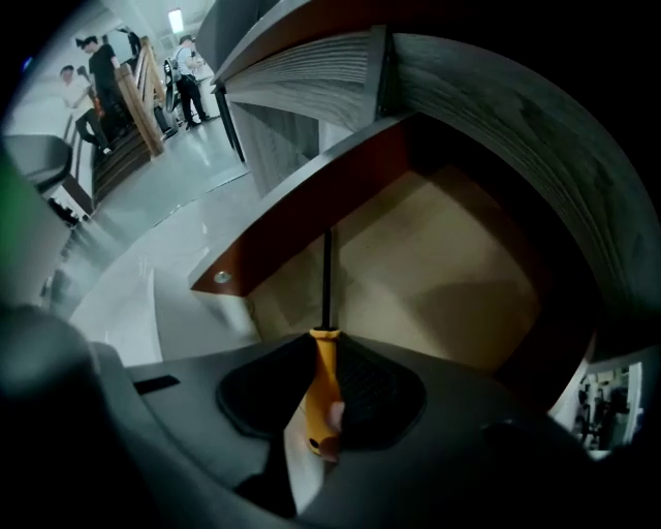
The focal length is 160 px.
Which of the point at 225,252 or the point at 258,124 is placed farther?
the point at 258,124

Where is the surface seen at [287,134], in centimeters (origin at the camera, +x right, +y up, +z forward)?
(-17.2, 51.9, 52.8)

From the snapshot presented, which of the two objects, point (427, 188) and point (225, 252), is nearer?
point (225, 252)

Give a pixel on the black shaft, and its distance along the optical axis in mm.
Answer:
[328, 276], 113 mm

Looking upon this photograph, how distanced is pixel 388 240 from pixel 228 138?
1279 mm

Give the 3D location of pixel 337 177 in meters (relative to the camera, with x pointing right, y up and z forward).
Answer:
(0.005, 0.051, 0.088)

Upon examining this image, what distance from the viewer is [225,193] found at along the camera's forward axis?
2.101ft

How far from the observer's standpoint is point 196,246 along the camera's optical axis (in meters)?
0.714

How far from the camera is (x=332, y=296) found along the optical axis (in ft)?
0.374

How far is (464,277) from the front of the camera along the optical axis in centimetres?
9.0

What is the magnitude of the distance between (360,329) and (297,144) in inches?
29.92

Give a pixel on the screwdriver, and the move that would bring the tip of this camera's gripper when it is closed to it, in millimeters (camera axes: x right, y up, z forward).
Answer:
(322, 384), offset (2, -38, -10)

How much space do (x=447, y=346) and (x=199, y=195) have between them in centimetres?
93.4

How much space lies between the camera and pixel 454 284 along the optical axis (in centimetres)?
9.1

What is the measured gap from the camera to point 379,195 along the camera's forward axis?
12.2 centimetres

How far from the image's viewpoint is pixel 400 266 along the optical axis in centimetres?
10.6

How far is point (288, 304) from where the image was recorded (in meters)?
0.123

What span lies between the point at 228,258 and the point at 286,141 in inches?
27.13
